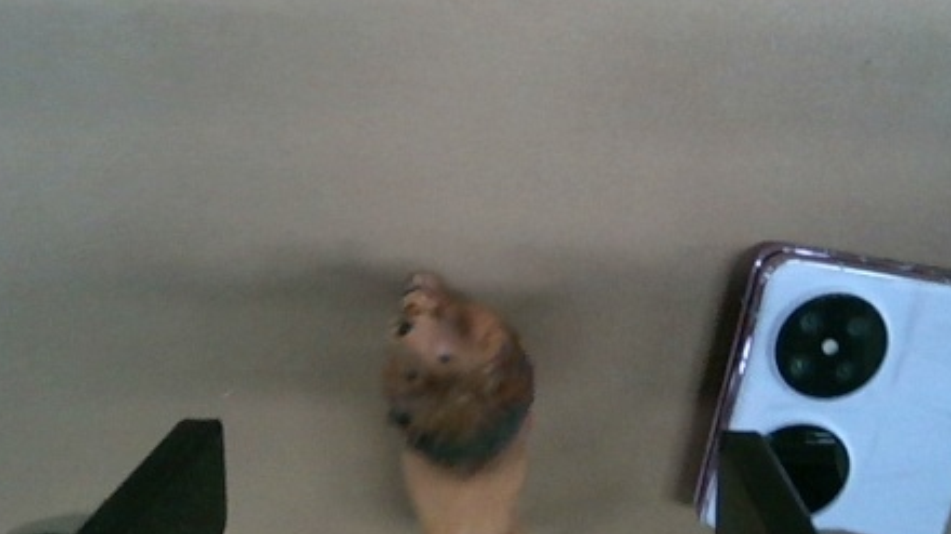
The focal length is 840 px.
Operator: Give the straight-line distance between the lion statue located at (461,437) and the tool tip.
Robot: Around 2.0 centimetres, I'd say.
